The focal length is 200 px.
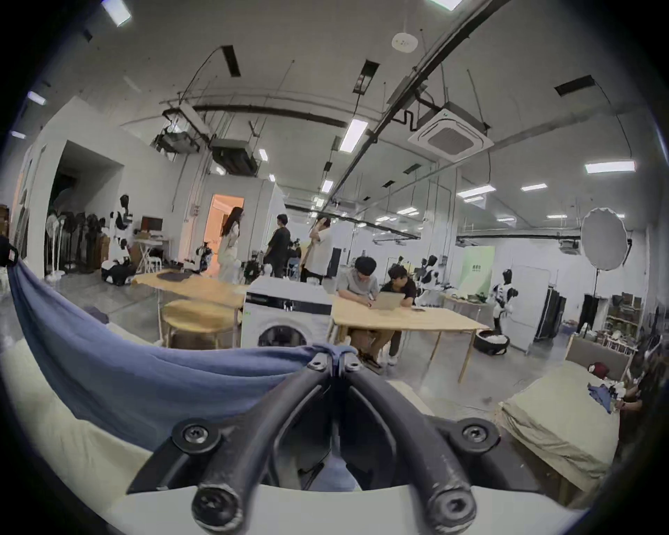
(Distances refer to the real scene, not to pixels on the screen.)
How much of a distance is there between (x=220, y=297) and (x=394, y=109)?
3444mm

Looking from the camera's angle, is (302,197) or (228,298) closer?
(228,298)

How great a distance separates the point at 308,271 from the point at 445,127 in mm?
2986

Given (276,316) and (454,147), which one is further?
(454,147)

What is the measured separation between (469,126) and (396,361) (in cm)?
330.4

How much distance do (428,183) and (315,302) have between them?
7.034 metres

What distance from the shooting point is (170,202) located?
4312 millimetres

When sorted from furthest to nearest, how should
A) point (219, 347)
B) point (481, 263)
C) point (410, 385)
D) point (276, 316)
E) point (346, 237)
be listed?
point (346, 237)
point (481, 263)
point (410, 385)
point (219, 347)
point (276, 316)

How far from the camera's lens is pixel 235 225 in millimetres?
2587

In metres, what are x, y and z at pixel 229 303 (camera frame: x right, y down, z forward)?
(-0.688, 0.233, 1.170)

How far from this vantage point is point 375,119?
3317mm

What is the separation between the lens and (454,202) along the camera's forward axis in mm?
5951

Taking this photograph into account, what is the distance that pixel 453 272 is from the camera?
19.860 feet

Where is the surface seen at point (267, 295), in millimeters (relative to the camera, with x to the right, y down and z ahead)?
(-427, 177, 1202)

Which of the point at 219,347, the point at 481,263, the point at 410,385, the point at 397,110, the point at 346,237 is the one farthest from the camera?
the point at 346,237

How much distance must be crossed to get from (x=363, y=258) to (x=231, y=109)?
3825mm

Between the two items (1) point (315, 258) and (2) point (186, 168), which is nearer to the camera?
(1) point (315, 258)

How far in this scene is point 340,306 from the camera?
1681 mm

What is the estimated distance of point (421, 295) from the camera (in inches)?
156.97

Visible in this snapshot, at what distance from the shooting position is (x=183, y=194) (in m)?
4.447

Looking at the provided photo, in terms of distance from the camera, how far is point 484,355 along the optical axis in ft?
8.582

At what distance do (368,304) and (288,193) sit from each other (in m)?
7.503

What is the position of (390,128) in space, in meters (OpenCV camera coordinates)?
(1.564, -3.911, 4.555)
